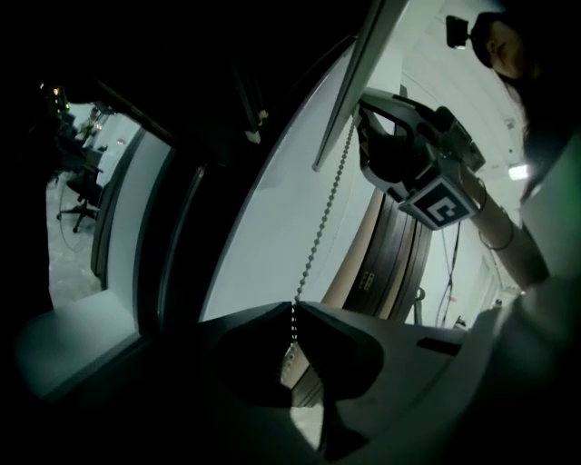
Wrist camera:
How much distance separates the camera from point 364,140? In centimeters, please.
The depth is 13.6 centimeters.
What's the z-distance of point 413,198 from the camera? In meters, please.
About 0.124 meters from the camera.
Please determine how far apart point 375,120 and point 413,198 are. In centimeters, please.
11.3 centimeters or so.
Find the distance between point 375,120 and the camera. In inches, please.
The camera is 5.2 inches from point 375,120.
